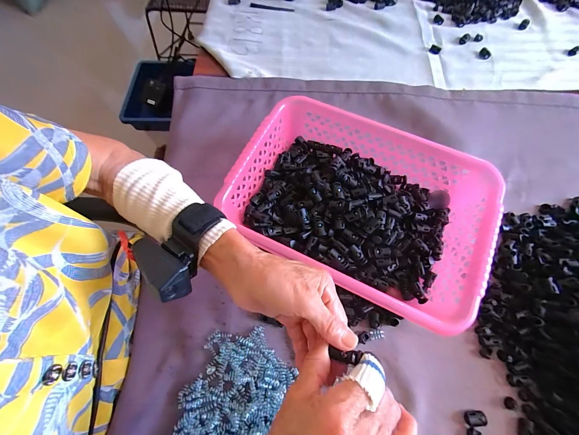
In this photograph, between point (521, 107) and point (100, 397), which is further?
point (521, 107)

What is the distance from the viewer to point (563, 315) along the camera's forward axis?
0.30m

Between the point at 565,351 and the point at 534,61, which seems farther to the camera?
the point at 534,61

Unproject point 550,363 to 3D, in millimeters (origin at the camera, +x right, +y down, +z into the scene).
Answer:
(292, 163, 301)

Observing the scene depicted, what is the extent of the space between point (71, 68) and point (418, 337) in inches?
84.66

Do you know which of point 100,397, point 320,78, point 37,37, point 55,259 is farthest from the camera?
point 37,37

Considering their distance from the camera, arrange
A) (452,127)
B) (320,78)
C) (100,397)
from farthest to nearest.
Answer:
(320,78)
(452,127)
(100,397)

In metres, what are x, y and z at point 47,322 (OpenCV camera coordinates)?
(-0.193, 0.084, 0.215)

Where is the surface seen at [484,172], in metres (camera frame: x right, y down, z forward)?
(0.238, -0.055, 0.329)

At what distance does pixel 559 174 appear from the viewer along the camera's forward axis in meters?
0.41

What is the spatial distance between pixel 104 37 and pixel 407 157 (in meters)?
1.88

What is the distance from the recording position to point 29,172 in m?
0.22

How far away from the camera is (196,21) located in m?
1.23

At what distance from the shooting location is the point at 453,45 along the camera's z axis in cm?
52.2

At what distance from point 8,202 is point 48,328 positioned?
0.333 ft

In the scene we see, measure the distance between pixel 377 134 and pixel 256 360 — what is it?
327 mm

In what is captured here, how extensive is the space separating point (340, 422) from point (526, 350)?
286 mm

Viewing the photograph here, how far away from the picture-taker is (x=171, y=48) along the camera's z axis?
889 mm

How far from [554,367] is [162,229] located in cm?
45.1

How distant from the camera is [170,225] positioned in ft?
0.87

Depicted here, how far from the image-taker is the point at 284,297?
8.56 inches

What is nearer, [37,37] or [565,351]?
[565,351]

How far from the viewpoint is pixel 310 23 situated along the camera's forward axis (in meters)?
0.55
